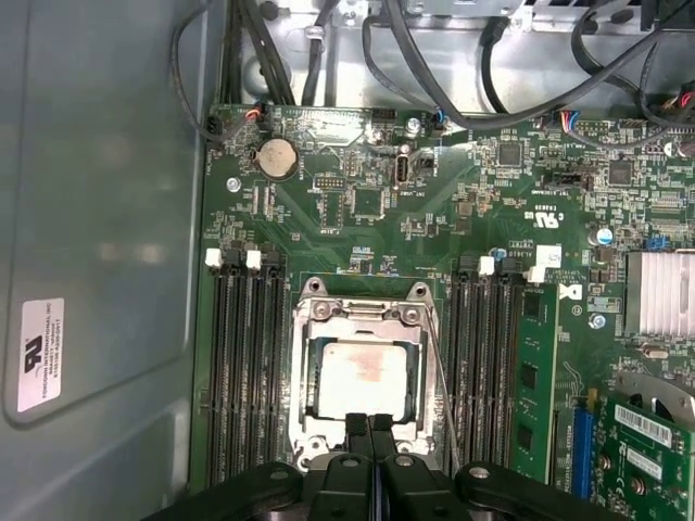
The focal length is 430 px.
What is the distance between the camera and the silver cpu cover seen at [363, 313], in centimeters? The depth is 22.2 centimeters.
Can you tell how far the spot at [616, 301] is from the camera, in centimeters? Approximately 22.4 centimeters.
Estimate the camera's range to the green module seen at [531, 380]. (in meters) Depth: 0.204 meters.
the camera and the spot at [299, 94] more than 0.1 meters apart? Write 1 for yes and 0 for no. 1
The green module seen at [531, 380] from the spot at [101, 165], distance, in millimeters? Looks like 202 millimeters.
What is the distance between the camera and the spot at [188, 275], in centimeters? 22.3 centimeters, roughly.
